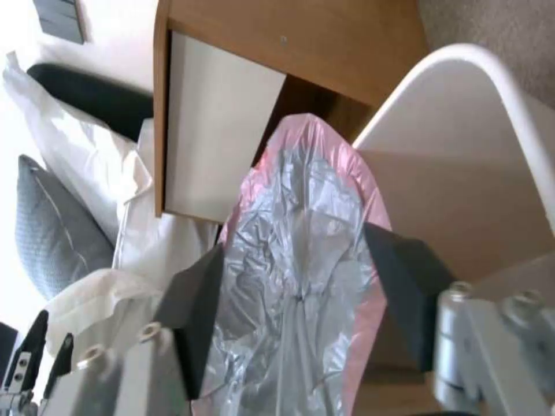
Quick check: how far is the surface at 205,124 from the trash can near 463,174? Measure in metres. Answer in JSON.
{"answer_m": 0.342}
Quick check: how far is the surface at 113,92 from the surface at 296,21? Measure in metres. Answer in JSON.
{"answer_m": 0.625}
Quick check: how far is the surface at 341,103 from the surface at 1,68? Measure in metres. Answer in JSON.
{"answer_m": 0.822}
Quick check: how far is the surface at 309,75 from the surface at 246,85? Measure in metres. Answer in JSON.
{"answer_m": 0.084}
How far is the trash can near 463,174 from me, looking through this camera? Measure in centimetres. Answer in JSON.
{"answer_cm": 21.1}
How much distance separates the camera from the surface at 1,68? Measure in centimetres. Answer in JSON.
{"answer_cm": 67.5}
